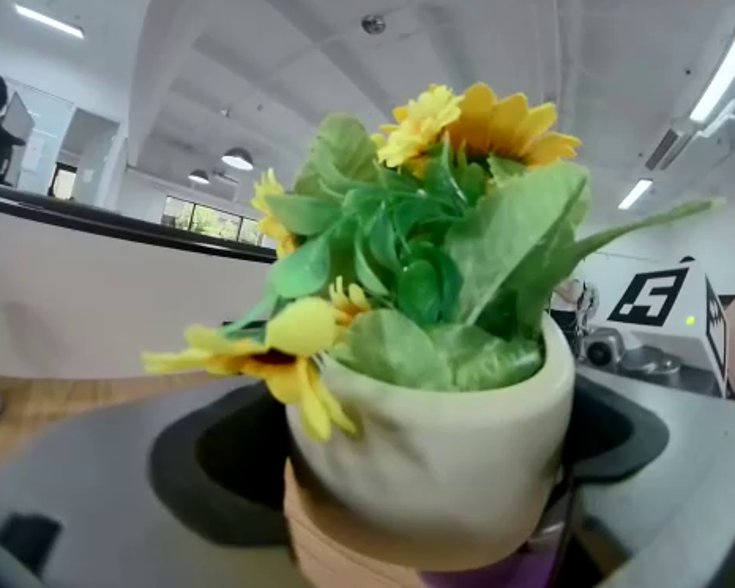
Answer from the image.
### What distance is the spot at pixel 291,128 from the camera at?
3.96 m.

### Next: the spot at pixel 524,57 or the spot at pixel 480,59, which is closer to the camera?
The spot at pixel 524,57.

### How far does the camera sit from the spot at pixel 398,325?
0.08 m.

### how far away is the spot at pixel 524,57 from the spot at pixel 398,325
3.30 m.

### Camera-to-spot at pixel 371,213 range?
0.09 m.

